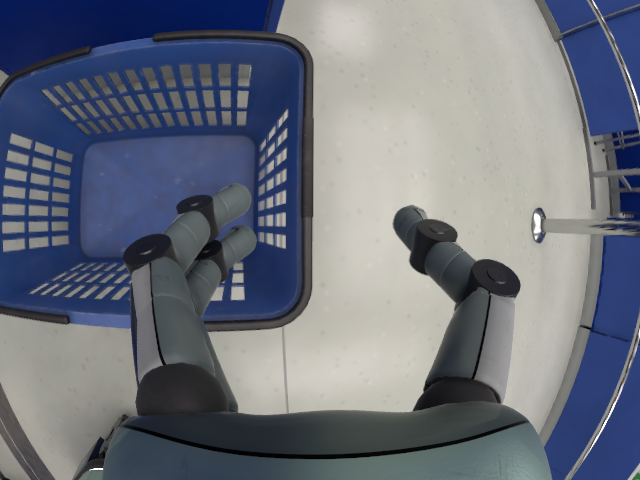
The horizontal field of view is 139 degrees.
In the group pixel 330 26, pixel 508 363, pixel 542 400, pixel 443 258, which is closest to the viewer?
pixel 508 363

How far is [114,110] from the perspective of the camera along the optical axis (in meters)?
0.271

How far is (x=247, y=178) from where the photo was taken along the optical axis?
437 mm

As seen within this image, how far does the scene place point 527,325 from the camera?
74.3cm

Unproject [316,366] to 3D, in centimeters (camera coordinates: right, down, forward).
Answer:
(-0.7, 26.0, 49.8)

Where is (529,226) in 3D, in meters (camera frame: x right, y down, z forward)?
(0.716, -0.046, 0.701)

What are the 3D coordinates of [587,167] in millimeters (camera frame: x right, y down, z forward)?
(1610, -436, 951)

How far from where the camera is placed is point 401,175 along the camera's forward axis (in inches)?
20.89

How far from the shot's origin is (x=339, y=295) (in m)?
0.503

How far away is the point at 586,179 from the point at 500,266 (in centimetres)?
175.2

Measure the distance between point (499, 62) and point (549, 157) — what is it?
1.428 ft

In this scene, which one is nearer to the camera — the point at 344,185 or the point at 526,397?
the point at 344,185

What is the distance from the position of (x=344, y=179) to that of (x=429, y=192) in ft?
0.691

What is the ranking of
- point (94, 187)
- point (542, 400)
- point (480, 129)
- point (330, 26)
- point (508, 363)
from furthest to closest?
point (542, 400)
point (480, 129)
point (330, 26)
point (94, 187)
point (508, 363)

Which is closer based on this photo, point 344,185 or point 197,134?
point 197,134

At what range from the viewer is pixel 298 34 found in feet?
1.465

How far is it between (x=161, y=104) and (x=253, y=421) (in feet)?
1.737

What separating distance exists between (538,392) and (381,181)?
56.57 inches

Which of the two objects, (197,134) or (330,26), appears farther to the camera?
(330,26)

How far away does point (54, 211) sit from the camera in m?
0.325

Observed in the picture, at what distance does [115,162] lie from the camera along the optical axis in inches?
14.21

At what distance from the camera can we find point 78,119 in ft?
0.844

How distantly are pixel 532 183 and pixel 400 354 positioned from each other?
74.5cm
